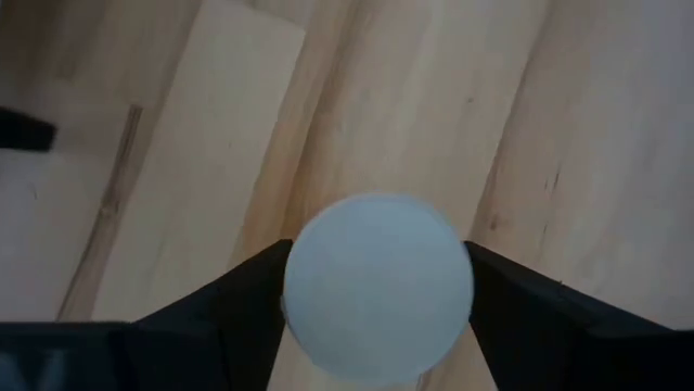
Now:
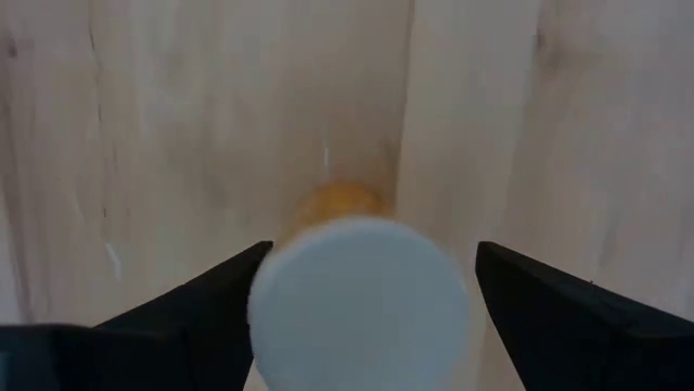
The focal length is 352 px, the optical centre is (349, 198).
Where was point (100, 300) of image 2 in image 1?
out of view
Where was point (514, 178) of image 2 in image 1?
out of view
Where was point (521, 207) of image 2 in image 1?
out of view
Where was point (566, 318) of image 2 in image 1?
on the gripper
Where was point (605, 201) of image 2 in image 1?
out of view
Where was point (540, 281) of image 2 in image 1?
on the gripper
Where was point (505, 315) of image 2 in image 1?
on the gripper
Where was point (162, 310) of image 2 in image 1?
on the gripper
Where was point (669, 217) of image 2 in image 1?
out of view
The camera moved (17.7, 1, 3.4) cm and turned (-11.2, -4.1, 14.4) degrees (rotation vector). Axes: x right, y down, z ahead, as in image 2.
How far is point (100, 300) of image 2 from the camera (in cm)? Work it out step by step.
Same point in image 1: out of view, so can't triangulate
Estimated depth ~ 11.4 cm
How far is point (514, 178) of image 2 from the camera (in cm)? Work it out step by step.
Same point in image 1: out of view, so can't triangulate
Estimated depth ~ 12.2 cm
